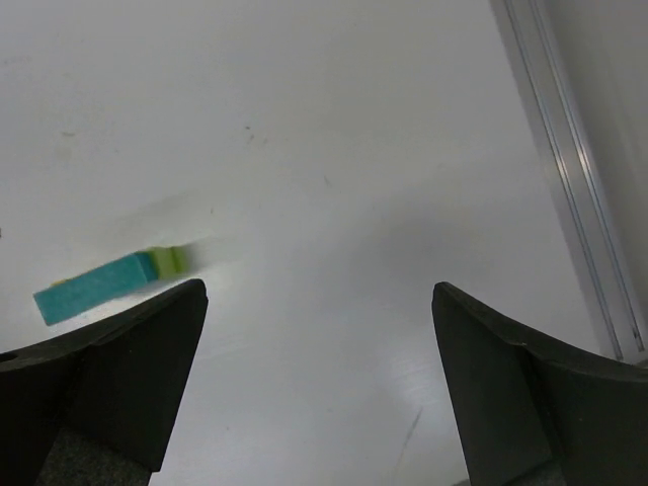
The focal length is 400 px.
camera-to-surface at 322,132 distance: 0.402 m
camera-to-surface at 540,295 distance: 0.426 m
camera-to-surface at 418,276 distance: 0.409 m
